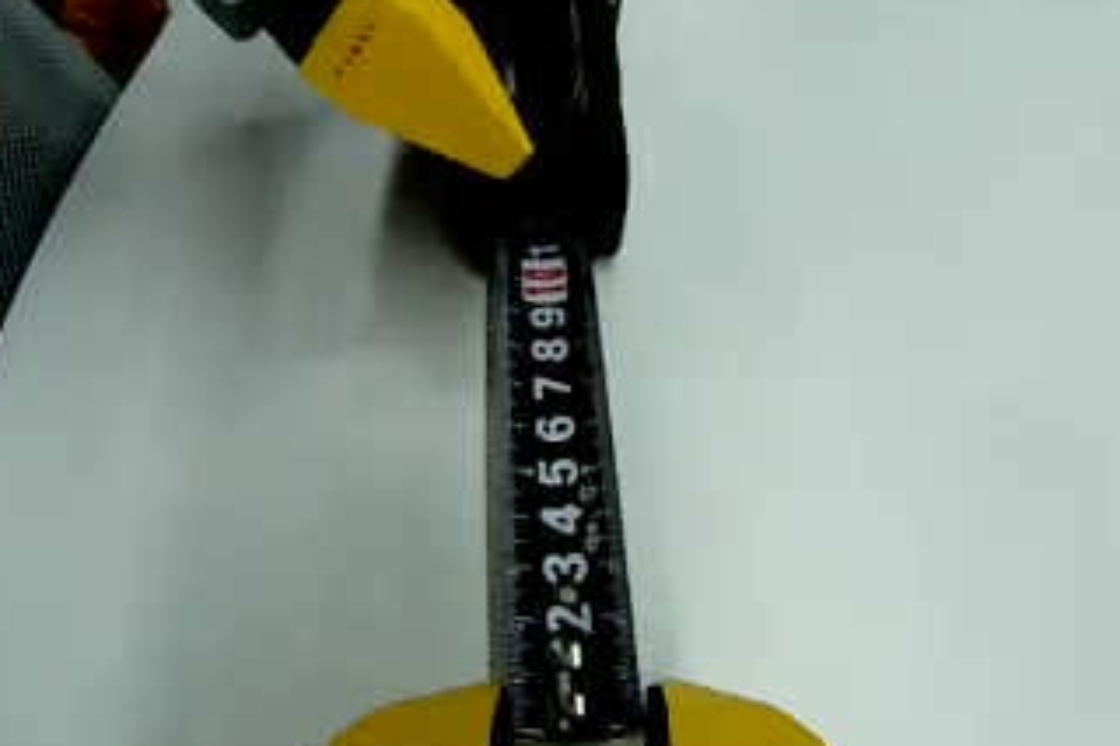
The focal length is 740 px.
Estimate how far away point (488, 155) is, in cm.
15.1
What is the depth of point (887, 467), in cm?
15.3
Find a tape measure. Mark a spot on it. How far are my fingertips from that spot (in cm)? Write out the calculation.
Where the fingertips would meet: at (604, 654), depth ≈ 12.5 cm
Tape measure: at (565, 660), depth ≈ 11.6 cm
Ahead = object depth - fingertip depth = 11.6 - 12.5 = -0.9 cm
Right of the fingertips ≈ -0.7 cm
Down from the fingertips ≈ -0.4 cm
Straight-line distance = sqrt(ahead^2 + right^2 + down^2) = sqrt((-0.9)^2 + (-0.7)^2 + (-0.4)^2) = 1.2 cm
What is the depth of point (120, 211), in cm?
22.5
